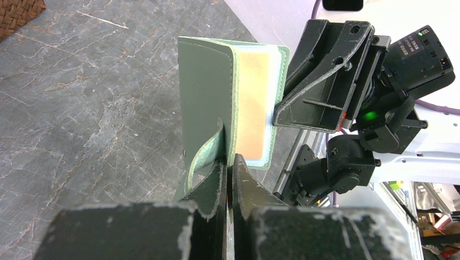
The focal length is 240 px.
At what distance from the camera does the wicker basket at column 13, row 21 appear? approx. 25.1 centimetres
Sideways distance, fingertips to the wicker basket? 23.4 centimetres left
